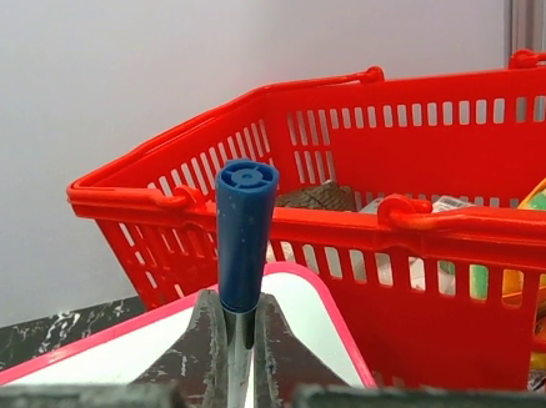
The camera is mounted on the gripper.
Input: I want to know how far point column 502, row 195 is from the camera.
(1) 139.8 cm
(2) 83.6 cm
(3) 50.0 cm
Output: 3
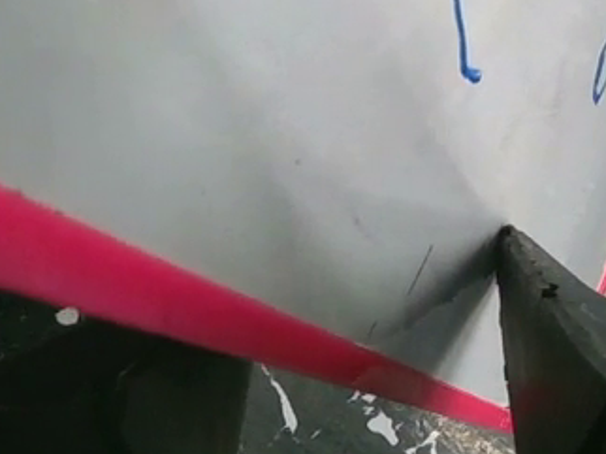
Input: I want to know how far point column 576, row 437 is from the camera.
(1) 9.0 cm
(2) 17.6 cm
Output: 1
